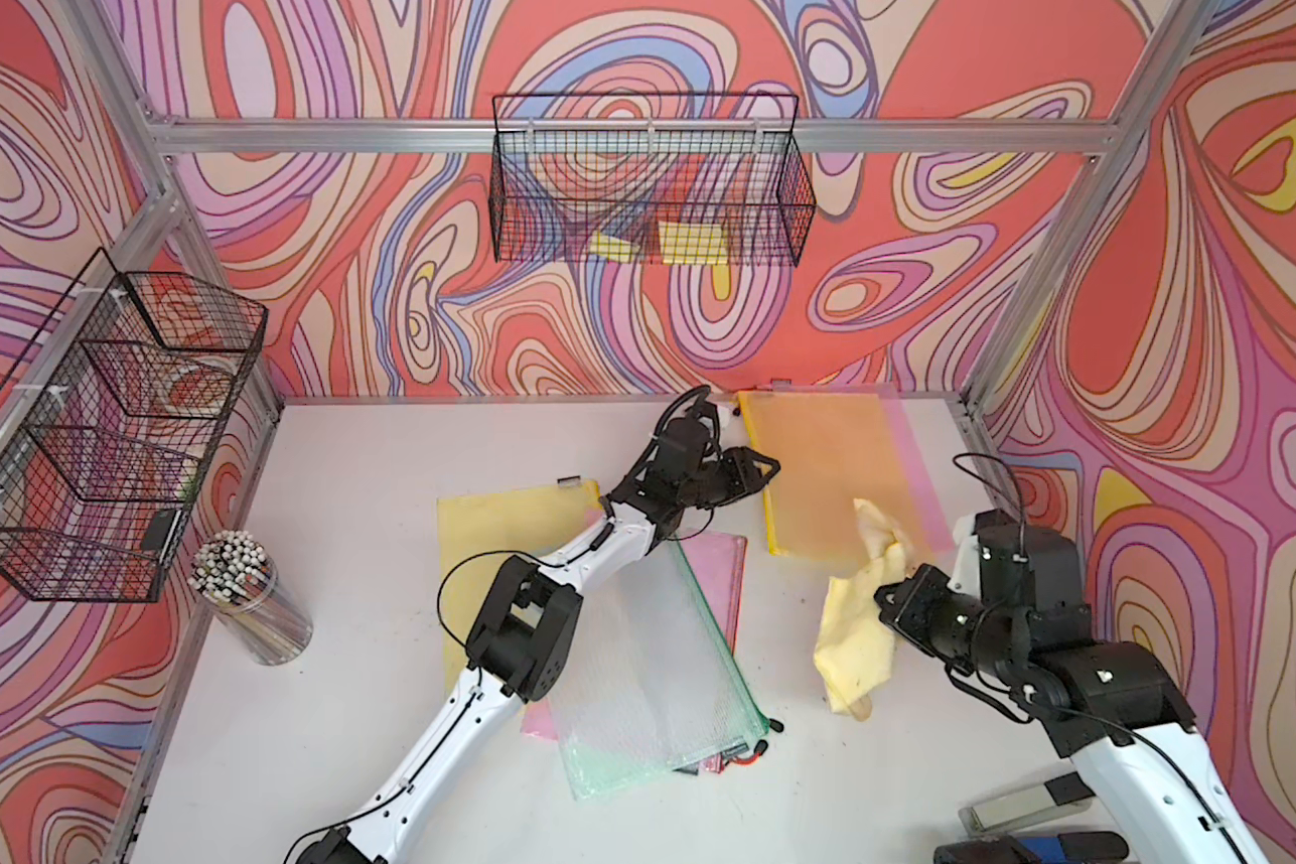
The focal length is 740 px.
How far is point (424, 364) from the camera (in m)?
1.217
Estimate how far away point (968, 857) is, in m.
0.675
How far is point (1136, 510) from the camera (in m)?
0.935
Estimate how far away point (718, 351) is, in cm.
120.1
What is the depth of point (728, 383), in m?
1.241
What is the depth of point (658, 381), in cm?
125.2
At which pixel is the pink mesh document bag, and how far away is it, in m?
(940, 526), 1.076 m
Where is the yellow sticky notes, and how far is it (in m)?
(683, 246), 0.845 m
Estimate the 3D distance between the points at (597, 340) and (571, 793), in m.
0.677
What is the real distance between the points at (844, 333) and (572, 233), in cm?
46.8
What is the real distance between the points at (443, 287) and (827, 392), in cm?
66.7
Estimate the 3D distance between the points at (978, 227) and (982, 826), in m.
0.771
